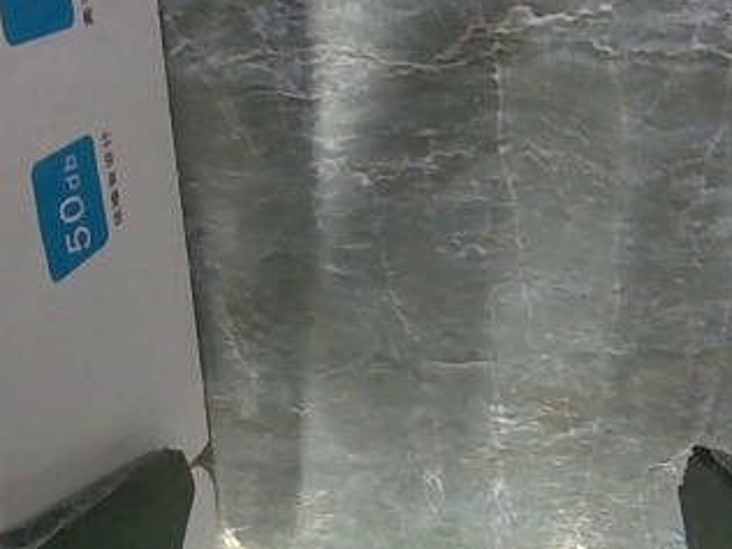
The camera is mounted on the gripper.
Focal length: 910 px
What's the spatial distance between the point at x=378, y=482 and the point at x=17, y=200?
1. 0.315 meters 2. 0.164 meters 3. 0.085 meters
3. 0.085 meters
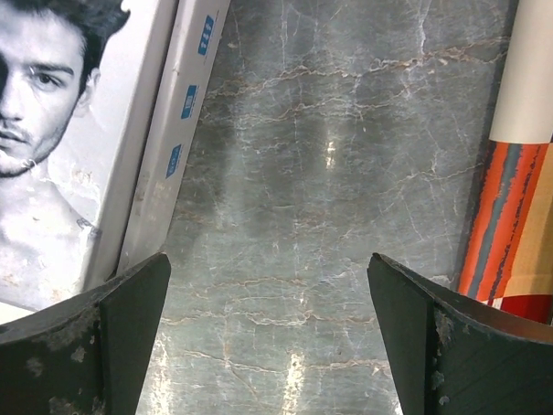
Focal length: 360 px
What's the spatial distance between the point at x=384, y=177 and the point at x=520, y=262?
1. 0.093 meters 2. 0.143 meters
1. 0.093 meters
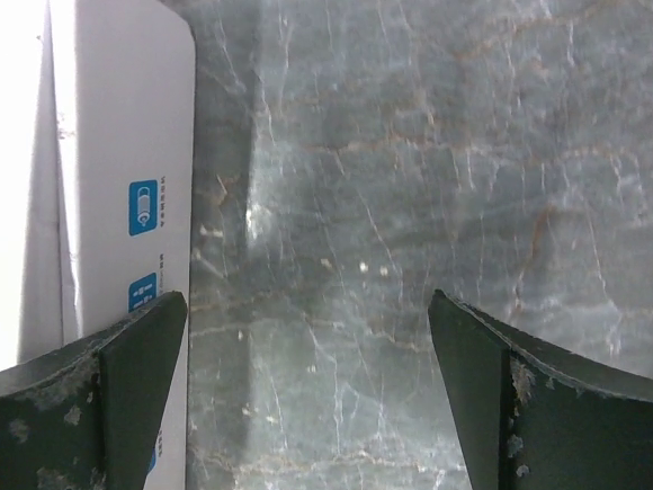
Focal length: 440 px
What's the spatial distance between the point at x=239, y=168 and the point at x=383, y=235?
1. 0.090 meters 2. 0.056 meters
2. 0.056 meters
